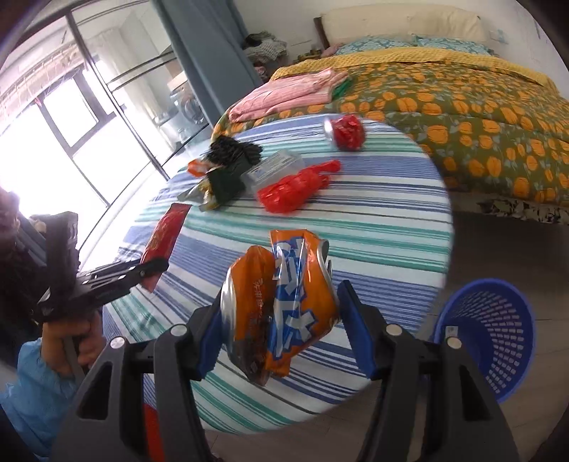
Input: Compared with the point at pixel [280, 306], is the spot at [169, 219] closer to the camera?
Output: no
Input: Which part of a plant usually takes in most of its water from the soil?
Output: The roots
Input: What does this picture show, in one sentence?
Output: A gripper is at work over a round table with a striped cover and assorted small items on it, in a room with a bed.
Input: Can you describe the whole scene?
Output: A round table with a striped cover stands in a bedroom, with several small items grouped toward its far side. Dark gripper jaws fill the foreground, and a person's hand holds another dark gripping device at the left. Behind the table is a bed with a patterned cover, and a blue basket sits on the floor to the right.
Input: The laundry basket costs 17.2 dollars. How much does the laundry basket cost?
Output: The laundry basket costs 17.2 dollars.
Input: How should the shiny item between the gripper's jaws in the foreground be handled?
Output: Hold it with light, even pressure so that it isn't crushed or torn.
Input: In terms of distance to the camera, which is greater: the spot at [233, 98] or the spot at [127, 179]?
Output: the spot at [127, 179]
